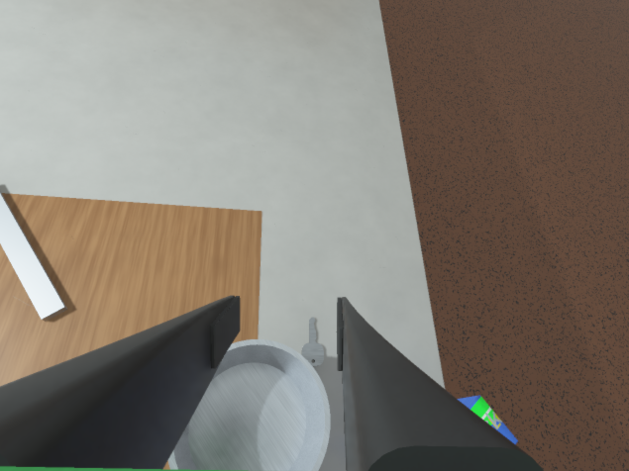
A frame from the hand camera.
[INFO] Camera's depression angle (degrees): 59°
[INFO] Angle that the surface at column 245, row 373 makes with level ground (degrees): 0°
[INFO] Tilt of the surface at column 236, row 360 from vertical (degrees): 9°
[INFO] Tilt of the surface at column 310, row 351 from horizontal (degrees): 0°
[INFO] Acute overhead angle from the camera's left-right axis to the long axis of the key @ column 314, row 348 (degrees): 89°
